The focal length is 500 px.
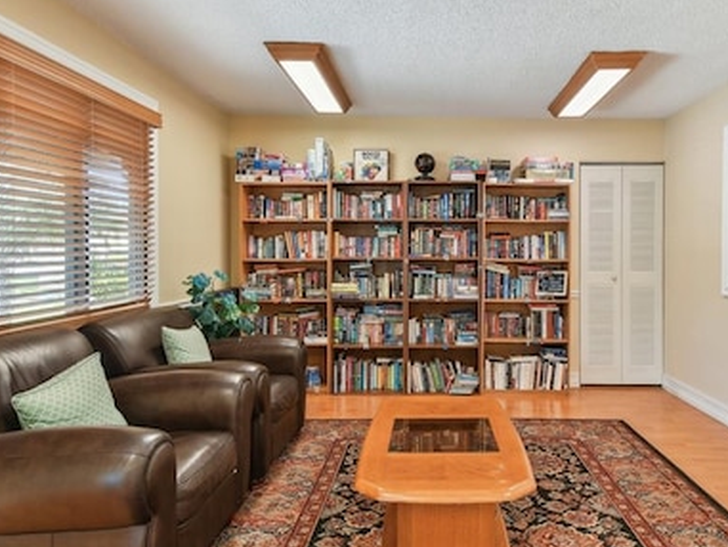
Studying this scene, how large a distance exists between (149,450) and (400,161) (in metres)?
3.47

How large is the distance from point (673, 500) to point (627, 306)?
2.36 metres

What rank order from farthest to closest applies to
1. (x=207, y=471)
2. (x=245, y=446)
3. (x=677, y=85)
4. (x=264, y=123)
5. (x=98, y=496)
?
(x=264, y=123), (x=677, y=85), (x=245, y=446), (x=207, y=471), (x=98, y=496)

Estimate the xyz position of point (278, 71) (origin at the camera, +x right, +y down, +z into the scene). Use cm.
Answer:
(-56, -139, 353)

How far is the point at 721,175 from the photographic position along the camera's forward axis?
336 centimetres

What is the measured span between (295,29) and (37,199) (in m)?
1.53

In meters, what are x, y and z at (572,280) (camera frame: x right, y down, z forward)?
(1.94, 0.06, 4.36)

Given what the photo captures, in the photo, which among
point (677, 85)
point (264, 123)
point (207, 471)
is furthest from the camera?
point (264, 123)

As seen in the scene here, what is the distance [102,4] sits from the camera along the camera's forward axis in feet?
8.86

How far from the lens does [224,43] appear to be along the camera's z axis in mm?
3082

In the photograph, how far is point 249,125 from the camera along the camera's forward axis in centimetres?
475

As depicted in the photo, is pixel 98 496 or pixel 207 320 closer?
pixel 98 496

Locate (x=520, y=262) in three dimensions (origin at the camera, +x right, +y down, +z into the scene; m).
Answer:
(1.46, -0.10, 4.40)

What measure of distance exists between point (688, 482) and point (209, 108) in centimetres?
435

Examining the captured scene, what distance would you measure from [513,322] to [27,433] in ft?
11.6

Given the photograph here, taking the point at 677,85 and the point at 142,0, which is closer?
the point at 142,0

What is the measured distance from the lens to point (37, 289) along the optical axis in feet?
8.38

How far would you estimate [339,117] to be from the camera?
15.1ft

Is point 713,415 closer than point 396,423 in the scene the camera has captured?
No

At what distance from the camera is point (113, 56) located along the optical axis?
10.2 feet

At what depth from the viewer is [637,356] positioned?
169 inches

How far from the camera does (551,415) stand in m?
3.61

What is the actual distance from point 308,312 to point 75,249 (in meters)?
2.11
